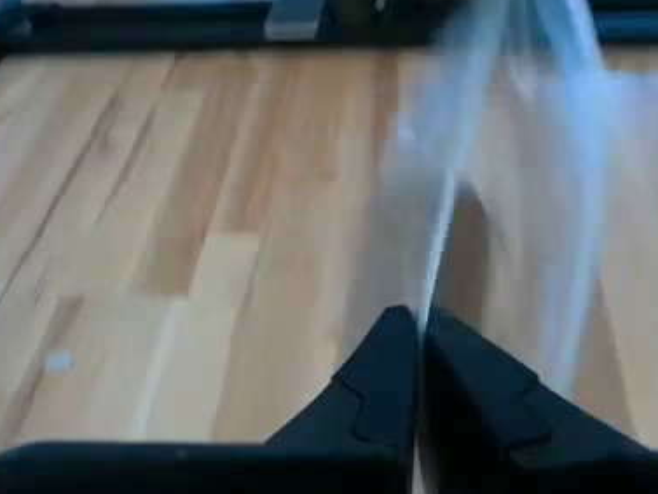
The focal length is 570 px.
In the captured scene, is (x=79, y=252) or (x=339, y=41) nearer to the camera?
(x=79, y=252)

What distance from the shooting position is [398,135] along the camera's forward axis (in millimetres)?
455

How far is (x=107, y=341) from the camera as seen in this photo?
0.358 metres

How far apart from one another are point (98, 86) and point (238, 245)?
25.7cm

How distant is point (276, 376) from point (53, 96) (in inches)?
14.71

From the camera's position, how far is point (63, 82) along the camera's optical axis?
1.793ft

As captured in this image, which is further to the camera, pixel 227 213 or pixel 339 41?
pixel 339 41

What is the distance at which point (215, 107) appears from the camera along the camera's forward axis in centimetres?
49.9

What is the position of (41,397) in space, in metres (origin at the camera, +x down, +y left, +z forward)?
(0.088, 0.170, 0.338)

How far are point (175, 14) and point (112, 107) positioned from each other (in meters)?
0.140

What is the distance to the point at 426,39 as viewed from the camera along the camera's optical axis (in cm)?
51.8

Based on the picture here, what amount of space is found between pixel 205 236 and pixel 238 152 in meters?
0.089

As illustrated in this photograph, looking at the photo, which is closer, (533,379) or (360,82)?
(533,379)

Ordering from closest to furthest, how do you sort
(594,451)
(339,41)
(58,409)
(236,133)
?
1. (594,451)
2. (58,409)
3. (236,133)
4. (339,41)

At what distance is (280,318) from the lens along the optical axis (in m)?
0.357

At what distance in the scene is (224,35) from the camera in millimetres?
547

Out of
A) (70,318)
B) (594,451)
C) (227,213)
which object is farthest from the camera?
(227,213)

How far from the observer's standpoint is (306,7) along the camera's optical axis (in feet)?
1.793

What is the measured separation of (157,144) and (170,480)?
0.470m

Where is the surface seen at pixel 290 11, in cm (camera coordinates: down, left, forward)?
(-22.9, 3.7, 54.4)

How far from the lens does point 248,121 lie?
483 mm

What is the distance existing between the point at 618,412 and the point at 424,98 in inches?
11.50

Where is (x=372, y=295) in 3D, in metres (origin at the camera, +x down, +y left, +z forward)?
(0.031, -0.028, 0.361)
